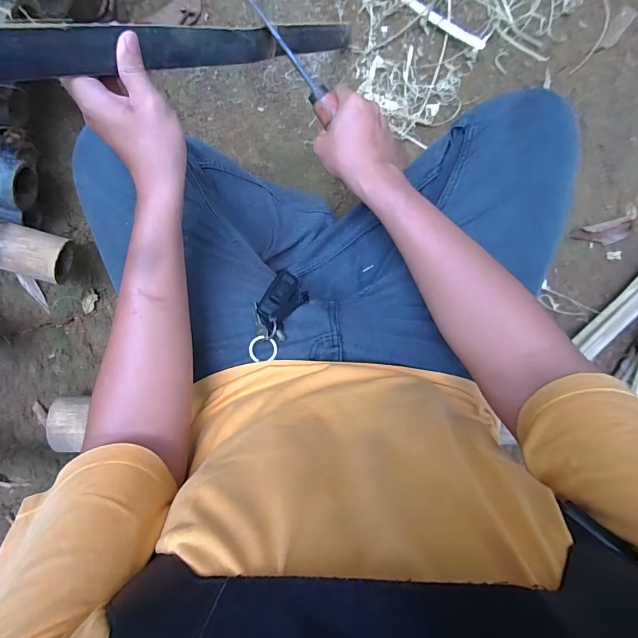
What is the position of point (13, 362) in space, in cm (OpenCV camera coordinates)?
(-57.3, 8.2, 66.6)

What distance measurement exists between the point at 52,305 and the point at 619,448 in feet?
2.563

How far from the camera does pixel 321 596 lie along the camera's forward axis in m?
0.176

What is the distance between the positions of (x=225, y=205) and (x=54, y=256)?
0.938ft

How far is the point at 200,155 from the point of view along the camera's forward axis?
49.7 cm

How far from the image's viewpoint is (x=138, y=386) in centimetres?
33.6

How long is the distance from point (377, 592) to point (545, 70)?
0.851 meters

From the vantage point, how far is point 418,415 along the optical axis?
349 mm

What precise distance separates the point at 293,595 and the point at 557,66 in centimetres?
92.2

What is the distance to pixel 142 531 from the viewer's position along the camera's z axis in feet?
0.828

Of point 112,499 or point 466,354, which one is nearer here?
point 112,499

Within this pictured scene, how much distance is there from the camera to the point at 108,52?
1.013 feet

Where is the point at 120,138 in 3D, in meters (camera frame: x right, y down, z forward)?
(-0.173, -0.155, 0.321)

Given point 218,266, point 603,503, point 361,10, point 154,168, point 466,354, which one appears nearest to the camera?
point 603,503

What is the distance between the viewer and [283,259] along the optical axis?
0.602 metres

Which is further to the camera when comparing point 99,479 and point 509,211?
point 509,211

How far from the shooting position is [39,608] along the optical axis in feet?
0.636

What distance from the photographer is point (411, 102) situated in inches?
27.81

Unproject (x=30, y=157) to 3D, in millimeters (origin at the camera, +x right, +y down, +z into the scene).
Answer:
(-495, -275, 616)

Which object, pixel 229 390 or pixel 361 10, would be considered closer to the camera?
pixel 229 390

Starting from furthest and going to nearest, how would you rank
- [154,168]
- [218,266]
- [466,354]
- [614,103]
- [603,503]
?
[614,103], [218,266], [466,354], [154,168], [603,503]

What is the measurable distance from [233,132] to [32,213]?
373mm

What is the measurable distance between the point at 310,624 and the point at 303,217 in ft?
1.691
